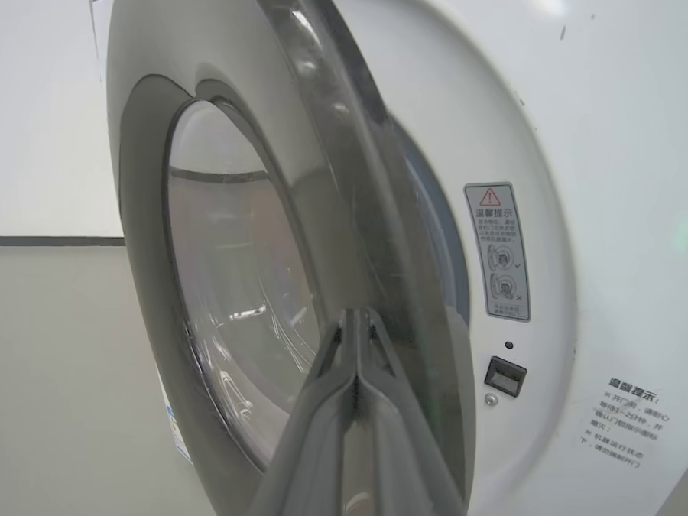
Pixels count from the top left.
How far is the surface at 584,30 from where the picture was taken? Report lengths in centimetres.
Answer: 17.1 centimetres, roughly.
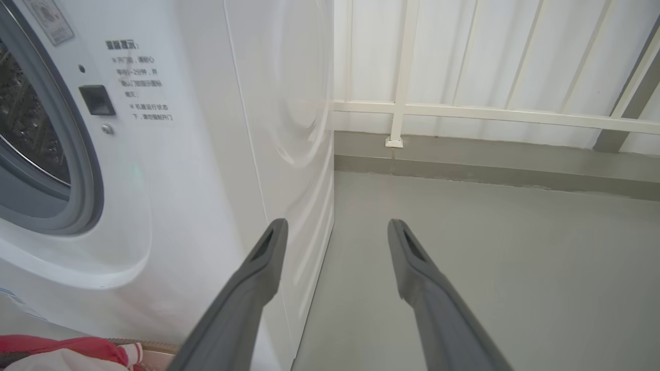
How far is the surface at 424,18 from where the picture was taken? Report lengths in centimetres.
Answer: 98.6 centimetres, roughly.
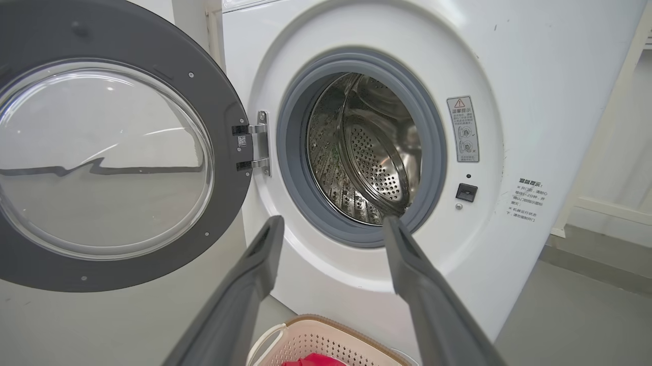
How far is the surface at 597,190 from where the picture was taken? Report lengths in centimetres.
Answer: 102.1 centimetres, roughly.
